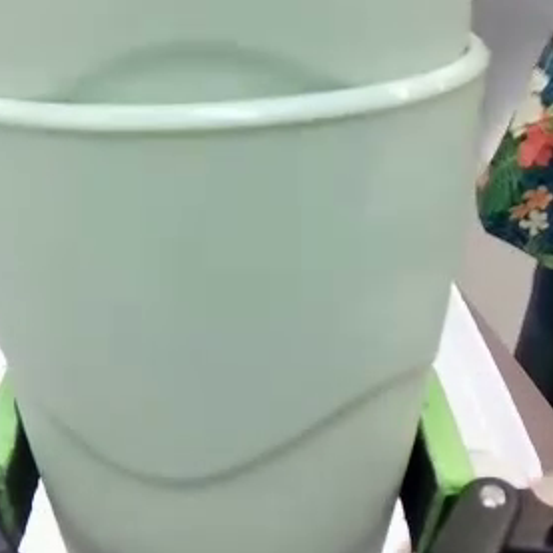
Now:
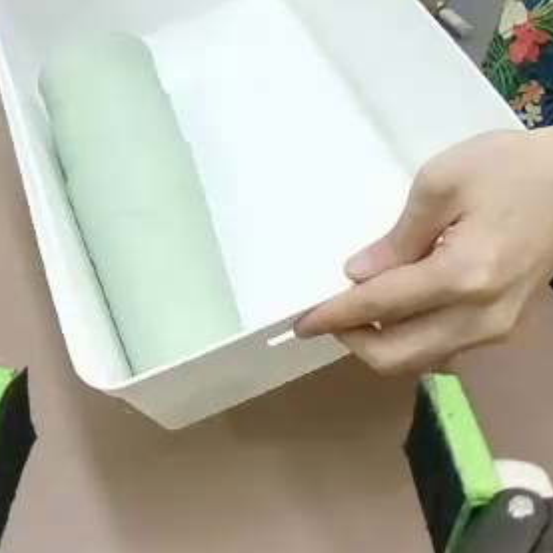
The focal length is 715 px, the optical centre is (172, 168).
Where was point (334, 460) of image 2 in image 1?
out of view
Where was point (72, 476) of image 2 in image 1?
out of view
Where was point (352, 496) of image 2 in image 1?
out of view
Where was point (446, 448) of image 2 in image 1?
on the gripper
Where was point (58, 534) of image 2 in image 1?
out of view
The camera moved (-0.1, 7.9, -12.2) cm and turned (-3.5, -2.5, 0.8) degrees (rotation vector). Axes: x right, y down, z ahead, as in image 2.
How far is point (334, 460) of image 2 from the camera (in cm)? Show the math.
Same point in image 1: out of view, so can't triangulate
Depth ≈ 48.0 cm
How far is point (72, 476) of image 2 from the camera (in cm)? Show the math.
Same point in image 1: out of view, so can't triangulate
Depth ≈ 48.0 cm
